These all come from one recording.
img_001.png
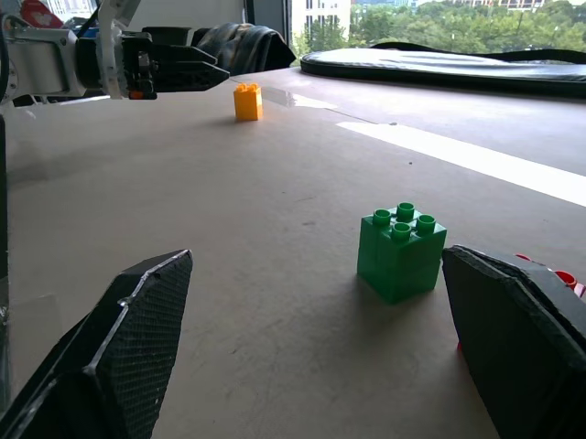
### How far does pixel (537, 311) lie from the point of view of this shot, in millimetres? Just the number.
64

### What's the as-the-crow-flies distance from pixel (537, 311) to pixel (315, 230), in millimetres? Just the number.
190

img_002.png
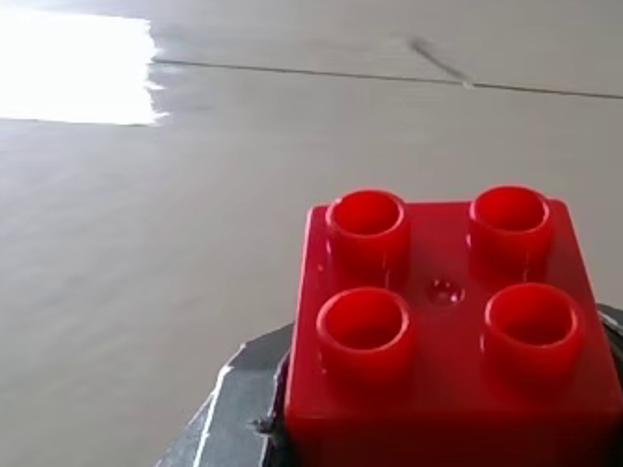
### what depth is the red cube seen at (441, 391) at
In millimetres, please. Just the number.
66

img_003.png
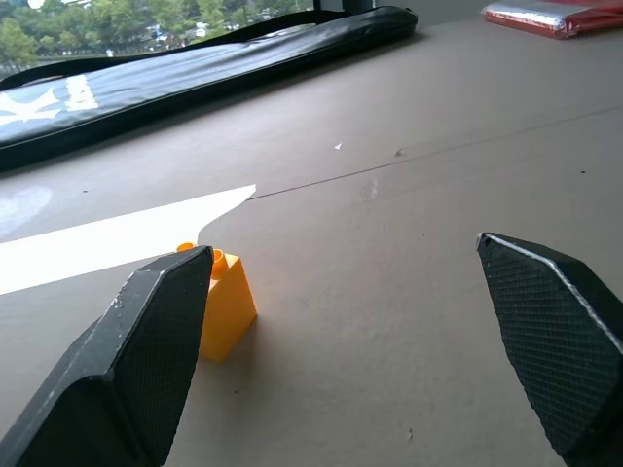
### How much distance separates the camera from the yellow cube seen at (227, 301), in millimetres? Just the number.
158

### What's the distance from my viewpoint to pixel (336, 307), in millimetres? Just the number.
178

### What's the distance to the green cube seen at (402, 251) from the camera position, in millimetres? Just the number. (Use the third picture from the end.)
174

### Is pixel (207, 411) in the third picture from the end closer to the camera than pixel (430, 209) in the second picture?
No

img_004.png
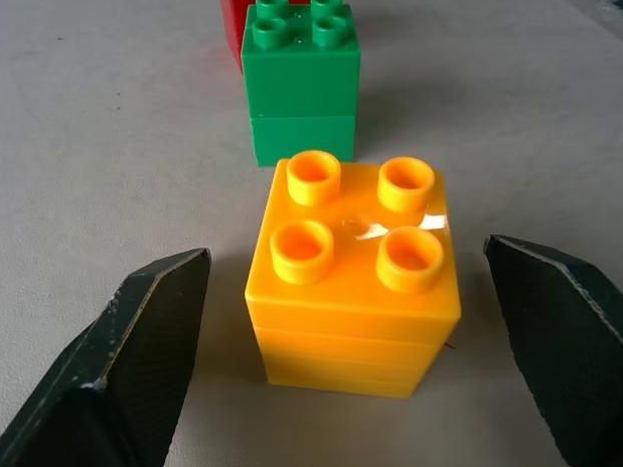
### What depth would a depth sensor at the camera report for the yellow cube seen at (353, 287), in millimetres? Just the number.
65

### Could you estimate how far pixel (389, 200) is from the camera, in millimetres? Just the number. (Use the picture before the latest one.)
249

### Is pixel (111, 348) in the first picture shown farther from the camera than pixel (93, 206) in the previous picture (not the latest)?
No

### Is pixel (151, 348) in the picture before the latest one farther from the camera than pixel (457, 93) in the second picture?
No

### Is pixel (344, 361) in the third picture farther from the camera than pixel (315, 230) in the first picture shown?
No

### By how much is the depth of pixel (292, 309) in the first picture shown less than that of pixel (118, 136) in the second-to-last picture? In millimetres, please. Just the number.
255

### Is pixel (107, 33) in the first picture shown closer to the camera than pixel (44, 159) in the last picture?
No

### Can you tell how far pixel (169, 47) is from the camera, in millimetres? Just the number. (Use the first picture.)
367

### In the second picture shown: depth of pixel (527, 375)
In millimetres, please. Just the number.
64

